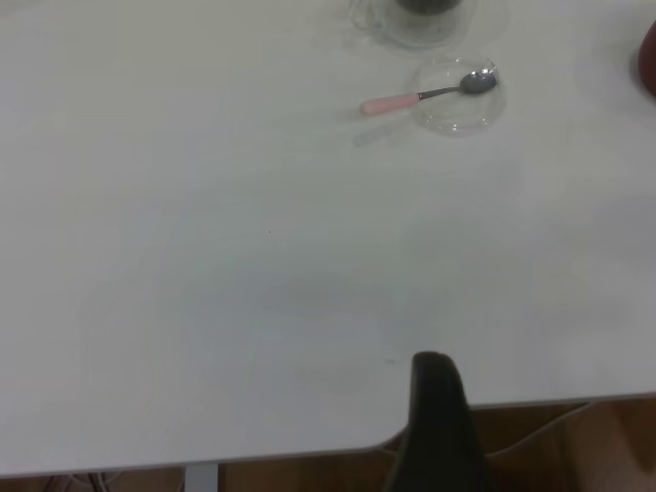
does the camera sit more than 700 mm from the surface at (641, 116)
Reply YES or NO. NO.
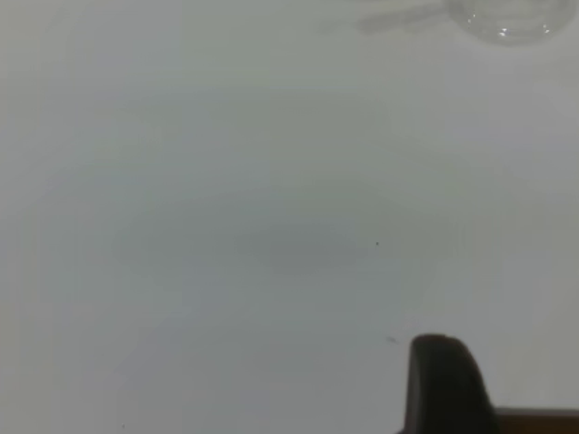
does the camera sit more than 900 mm from the surface at (274, 249)
Reply YES or NO. NO.
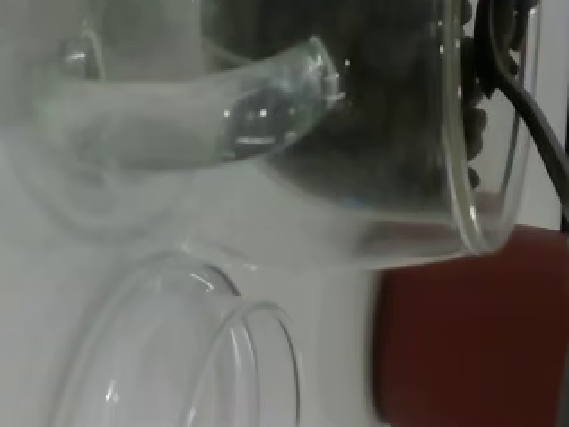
does the camera sit more than 200 mm from the surface at (449, 426)
Reply YES or NO. YES.
